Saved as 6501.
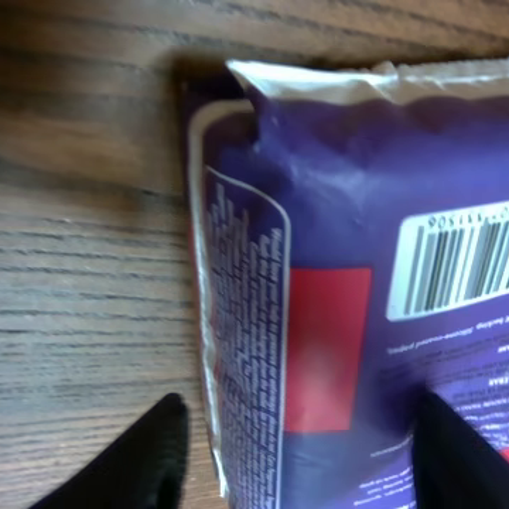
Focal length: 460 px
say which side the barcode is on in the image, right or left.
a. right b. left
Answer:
a. right
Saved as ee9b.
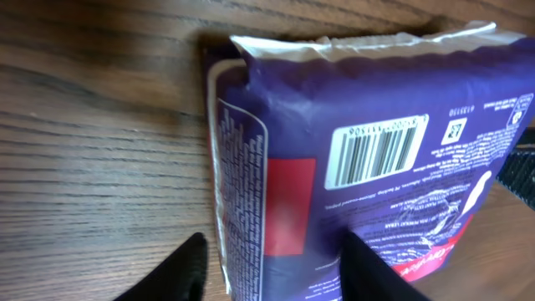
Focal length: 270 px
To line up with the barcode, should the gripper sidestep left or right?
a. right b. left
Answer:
a. right
